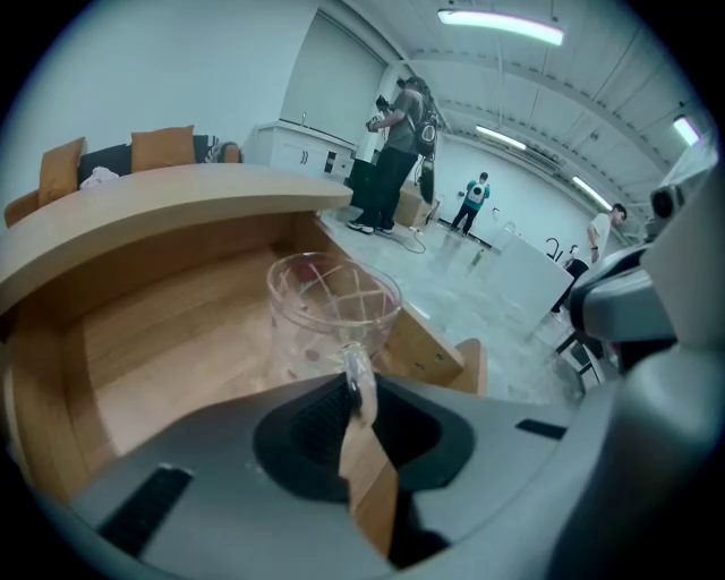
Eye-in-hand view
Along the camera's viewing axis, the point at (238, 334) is 136 millimeters out.
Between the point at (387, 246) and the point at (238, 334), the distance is 1420 millimeters.
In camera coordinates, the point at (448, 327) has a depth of 793 millimeters.
